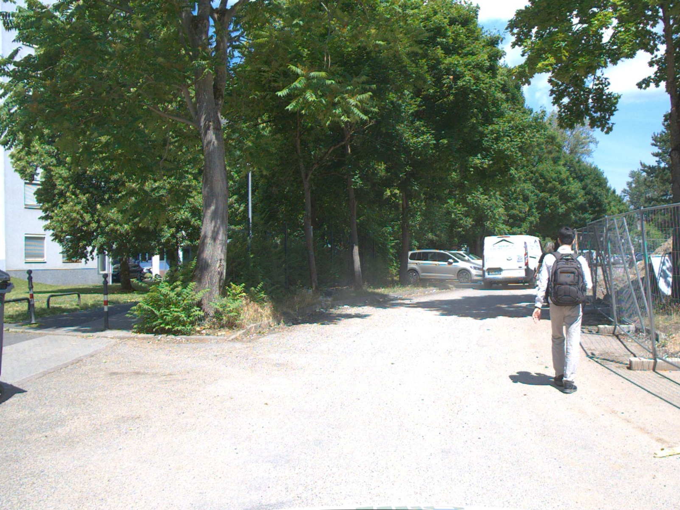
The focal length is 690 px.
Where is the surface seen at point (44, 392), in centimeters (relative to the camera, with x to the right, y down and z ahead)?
(-332, 148, 791)

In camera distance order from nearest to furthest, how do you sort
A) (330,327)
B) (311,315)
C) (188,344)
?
(188,344), (330,327), (311,315)

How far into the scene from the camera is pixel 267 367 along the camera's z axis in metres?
9.40

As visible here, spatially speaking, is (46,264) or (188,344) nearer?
(188,344)

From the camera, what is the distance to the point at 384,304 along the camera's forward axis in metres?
19.0

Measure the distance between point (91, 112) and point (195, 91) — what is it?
276 cm

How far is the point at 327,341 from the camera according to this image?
1177 cm

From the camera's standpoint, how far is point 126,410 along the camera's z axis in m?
6.93

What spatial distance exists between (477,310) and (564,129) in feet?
15.9

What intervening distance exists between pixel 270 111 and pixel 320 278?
730cm

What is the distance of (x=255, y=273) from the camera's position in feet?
52.5

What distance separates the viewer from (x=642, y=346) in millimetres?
10581

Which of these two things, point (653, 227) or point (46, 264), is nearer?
point (653, 227)

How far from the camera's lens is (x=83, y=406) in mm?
7127

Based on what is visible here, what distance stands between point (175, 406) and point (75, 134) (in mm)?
8134

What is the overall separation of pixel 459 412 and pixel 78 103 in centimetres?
1000

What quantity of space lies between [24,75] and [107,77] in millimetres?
1714

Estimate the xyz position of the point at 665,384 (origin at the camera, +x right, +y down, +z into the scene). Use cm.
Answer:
(376, 143, 776)

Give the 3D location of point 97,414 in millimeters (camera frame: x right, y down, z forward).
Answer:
(-2342, 1473, 6770)

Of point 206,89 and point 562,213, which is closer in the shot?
point 206,89

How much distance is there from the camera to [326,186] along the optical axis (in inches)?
943

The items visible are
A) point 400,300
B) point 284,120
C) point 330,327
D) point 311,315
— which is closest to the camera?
point 330,327

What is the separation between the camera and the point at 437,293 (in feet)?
77.5
